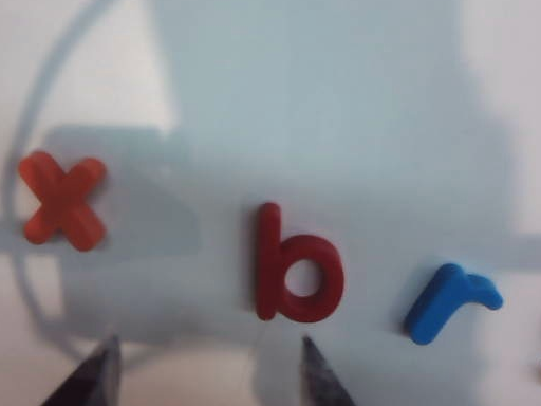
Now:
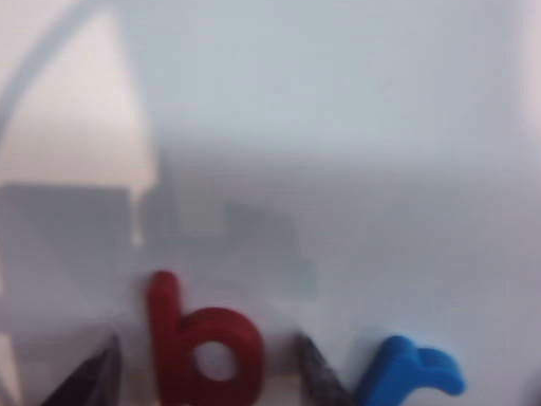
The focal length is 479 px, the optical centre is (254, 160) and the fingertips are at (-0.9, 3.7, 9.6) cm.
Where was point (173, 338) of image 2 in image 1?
[274, 257]
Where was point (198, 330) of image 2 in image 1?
[294, 251]
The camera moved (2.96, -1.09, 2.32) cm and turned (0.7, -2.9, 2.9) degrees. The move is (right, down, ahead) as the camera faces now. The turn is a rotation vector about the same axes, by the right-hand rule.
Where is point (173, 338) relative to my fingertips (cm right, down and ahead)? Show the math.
In image 1: (274, 257)
Lens distortion: small
Without the rotation = (274, 257) rotated by (-0.7, 2.9, -2.9) degrees = (304, 262)
Parallax in x = 304 − 173 = 131 px
Pixels from centre = 304 − 254 = 50 px
Depth = (focal length × move right − pixels from centre × move ahead) ÷ parallax = (479 × 2.96 − 50 × 2.32) ÷ 131 = (1417.84 − 116) ÷ 131 = 1301.84 ÷ 131 = 9.9 cm
Right of the camera = (x − centre x) × depth ÷ focal length = (173 − 254) × 9.9 ÷ 479 = -1.7 cm
Down from the camera = (y − centre y) × depth ÷ focal length = (338 − 160) × 9.9 ÷ 479 = 3.7 cm
Offset = (right, down, depth) − fingertips = (-1.7, 3.7, 9.9) − (-0.9, 3.7, 9.6) = (-0.8, 0.0, 0.3) cm
Between the fingers? yes
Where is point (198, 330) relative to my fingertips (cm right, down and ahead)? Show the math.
In image 1: (294, 251)
Lens distortion: small
Without the rotation = (294, 251) rotated by (-0.7, 2.9, -2.9) degrees = (323, 255)
Parallax in x = 323 − 198 = 125 px
Pixels from centre = 323 − 254 = 69 px
Depth = (focal length × move right − pixels from centre × move ahead) ÷ parallax = (479 × 2.96 − 69 × 2.32) ÷ 125 = (1417.84 − 160.08) ÷ 125 = 1257.76 ÷ 125 = 10.1 cm
Right of the camera = (x − centre x) × depth ÷ focal length = (198 − 254) × 10.1 ÷ 479 = -1.2 cm
Down from the camera = (y − centre y) × depth ÷ focal length = (330 − 160) × 10.1 ÷ 479 = 3.6 cm
Offset = (right, down, depth) − fingertips = (-1.2, 3.6, 10.1) − (-0.9, 3.7, 9.6) = (-0.3, -0.1, 0.5) cm
Between the fingers? maybe
